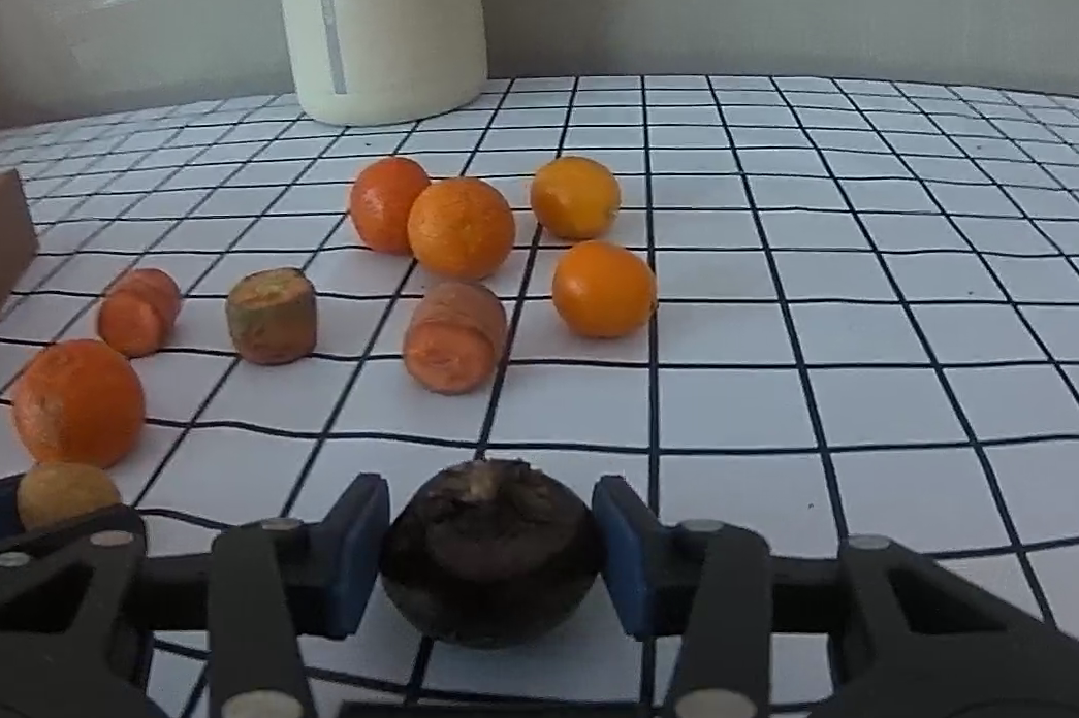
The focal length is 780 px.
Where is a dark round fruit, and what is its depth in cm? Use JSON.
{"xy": [489, 557], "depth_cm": 12.0}
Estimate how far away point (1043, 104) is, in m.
0.451
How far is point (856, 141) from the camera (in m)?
0.401
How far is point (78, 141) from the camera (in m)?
0.554
